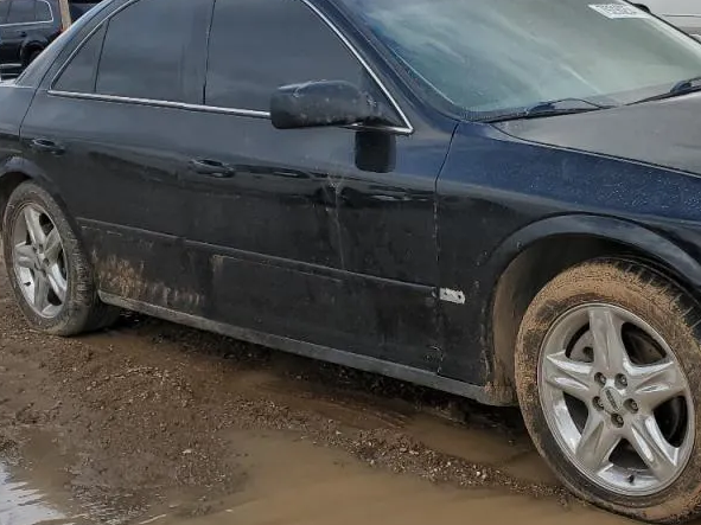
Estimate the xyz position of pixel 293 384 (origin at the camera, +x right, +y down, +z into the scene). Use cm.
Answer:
(-22, 48, 488)

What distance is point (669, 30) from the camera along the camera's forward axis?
485cm

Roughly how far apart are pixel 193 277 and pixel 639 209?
2094 millimetres

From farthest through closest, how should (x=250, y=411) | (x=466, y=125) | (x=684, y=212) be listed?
(x=250, y=411), (x=466, y=125), (x=684, y=212)

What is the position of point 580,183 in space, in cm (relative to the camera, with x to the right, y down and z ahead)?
(64, -22, 338)

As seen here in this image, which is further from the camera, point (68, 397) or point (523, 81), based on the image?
point (68, 397)

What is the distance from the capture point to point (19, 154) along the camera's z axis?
5686mm

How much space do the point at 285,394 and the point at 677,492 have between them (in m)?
1.92

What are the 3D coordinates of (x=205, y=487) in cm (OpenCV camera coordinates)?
(-46, 72, 404)

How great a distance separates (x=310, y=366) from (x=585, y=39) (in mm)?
1725

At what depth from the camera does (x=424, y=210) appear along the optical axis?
3786 mm

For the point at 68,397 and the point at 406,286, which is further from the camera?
the point at 68,397

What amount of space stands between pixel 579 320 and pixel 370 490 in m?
0.90

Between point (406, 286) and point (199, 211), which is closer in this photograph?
point (406, 286)

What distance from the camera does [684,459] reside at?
319cm

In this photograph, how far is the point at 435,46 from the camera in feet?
13.5

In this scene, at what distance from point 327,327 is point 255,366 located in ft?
3.26

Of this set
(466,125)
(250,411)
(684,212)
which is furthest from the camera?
(250,411)

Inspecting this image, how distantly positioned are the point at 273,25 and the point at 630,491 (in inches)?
85.2

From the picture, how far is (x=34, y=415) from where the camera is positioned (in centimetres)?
487

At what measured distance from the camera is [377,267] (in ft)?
13.1

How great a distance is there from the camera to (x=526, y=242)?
3494mm

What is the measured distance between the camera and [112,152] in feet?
16.7
